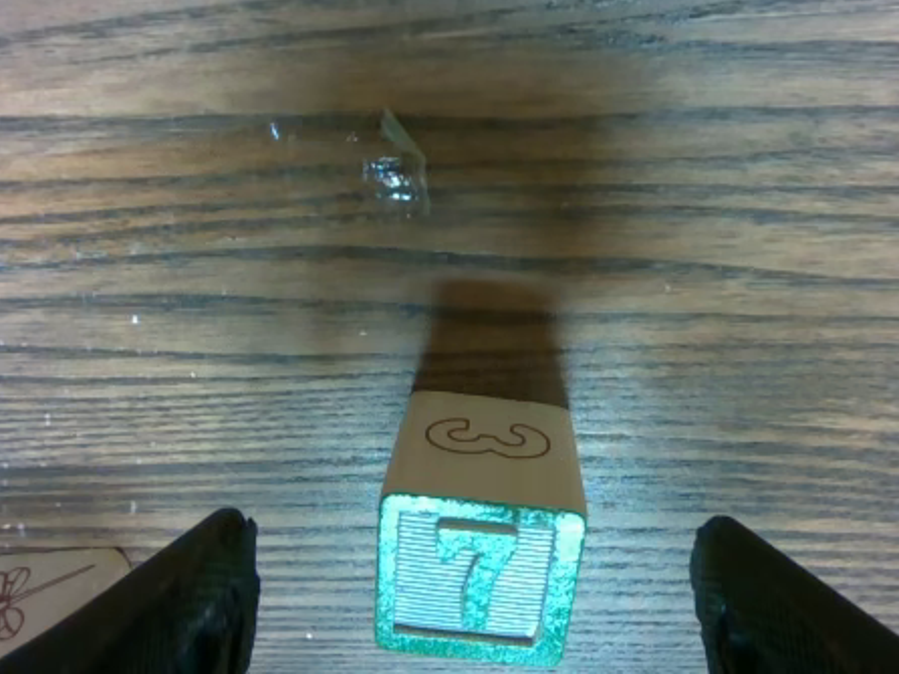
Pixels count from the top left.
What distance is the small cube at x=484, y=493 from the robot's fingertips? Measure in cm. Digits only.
0.9
